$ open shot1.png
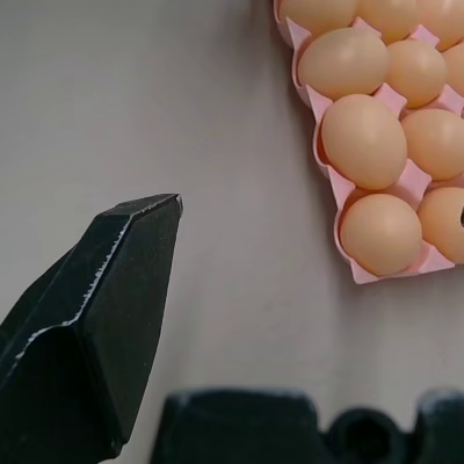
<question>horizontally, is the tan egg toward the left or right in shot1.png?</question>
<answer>right</answer>
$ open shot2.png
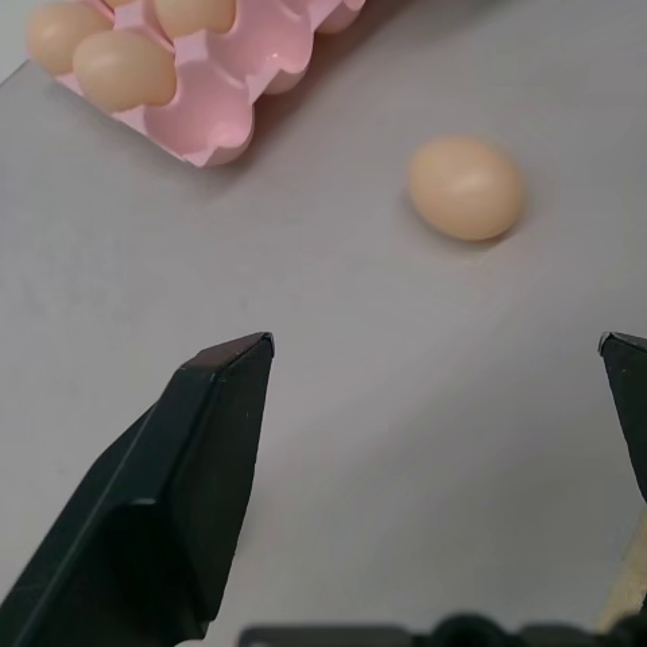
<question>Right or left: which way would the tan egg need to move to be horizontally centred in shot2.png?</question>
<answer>left</answer>
